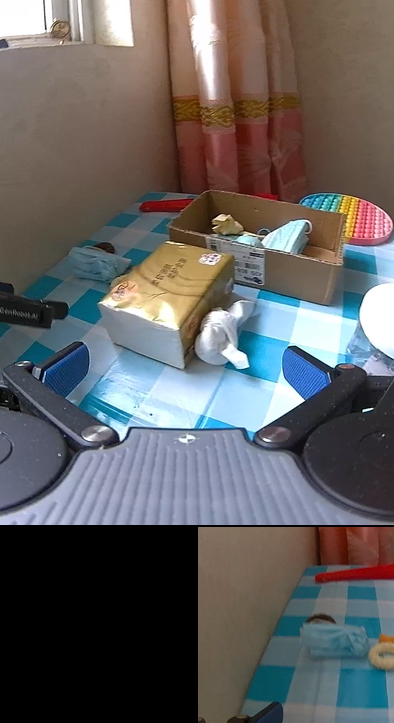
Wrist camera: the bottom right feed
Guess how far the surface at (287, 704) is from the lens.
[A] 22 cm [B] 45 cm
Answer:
A
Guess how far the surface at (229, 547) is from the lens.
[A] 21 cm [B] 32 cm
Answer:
A
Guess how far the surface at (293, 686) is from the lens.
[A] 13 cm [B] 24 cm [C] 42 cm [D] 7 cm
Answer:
B
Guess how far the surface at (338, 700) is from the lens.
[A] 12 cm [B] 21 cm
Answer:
B
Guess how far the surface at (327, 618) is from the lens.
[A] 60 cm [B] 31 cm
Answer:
B
